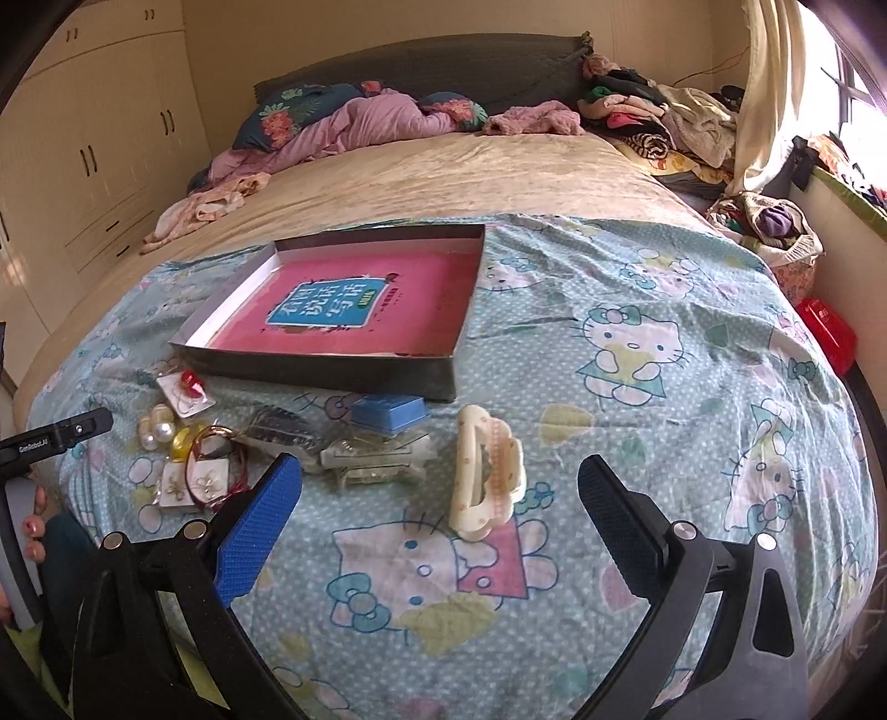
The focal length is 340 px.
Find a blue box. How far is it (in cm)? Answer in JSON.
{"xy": [391, 413], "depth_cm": 19.0}
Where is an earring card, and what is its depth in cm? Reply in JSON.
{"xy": [205, 482], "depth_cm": 19.4}
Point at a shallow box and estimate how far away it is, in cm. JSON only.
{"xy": [316, 373], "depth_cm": 23.8}
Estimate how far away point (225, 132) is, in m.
1.881
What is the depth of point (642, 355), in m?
0.237
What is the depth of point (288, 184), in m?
0.939
